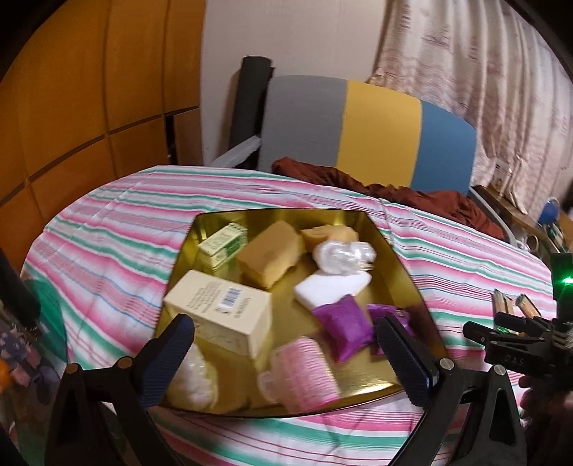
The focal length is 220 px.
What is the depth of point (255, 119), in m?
1.004
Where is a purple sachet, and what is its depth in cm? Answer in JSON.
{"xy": [343, 319], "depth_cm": 20.6}
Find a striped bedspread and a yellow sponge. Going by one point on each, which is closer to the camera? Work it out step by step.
Striped bedspread: pixel (108, 253), depth ≈ 30.2 cm
Yellow sponge: pixel (265, 259), depth ≈ 26.2 cm
Depths: 26.2 < 30.2
Answer: yellow sponge
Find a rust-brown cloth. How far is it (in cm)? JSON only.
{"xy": [454, 206], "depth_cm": 58.1}
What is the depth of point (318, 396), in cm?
14.3
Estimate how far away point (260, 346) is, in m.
0.210
